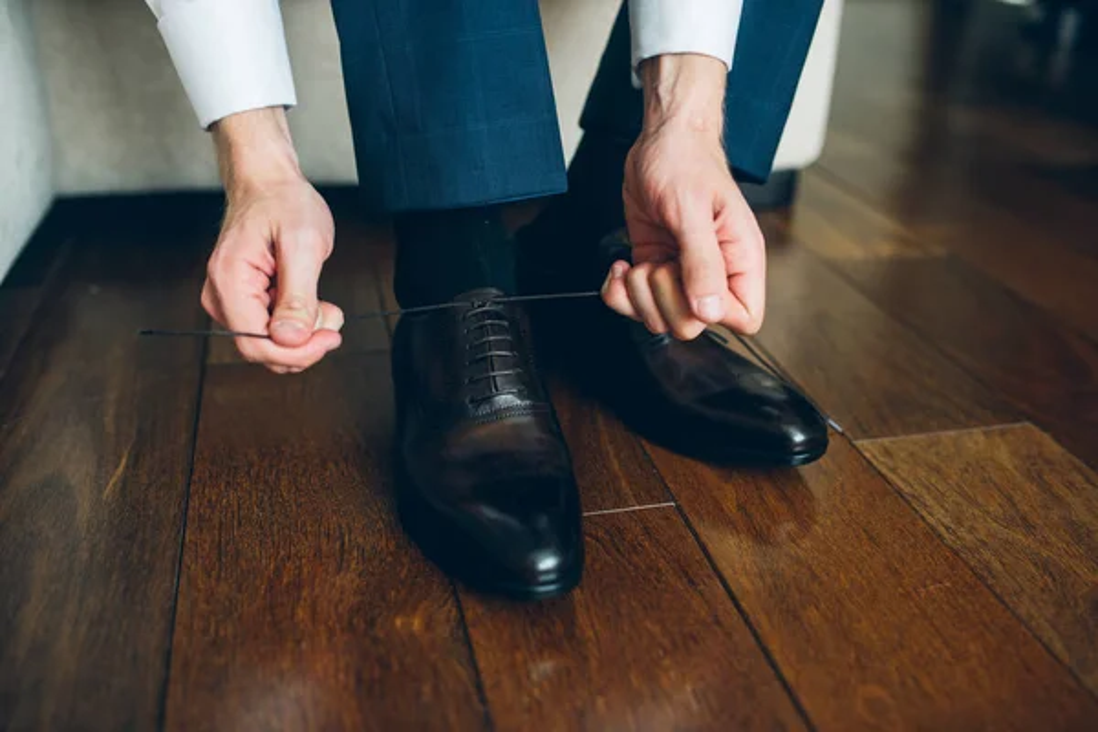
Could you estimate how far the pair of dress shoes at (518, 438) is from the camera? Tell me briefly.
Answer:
Looks like 946 millimetres.
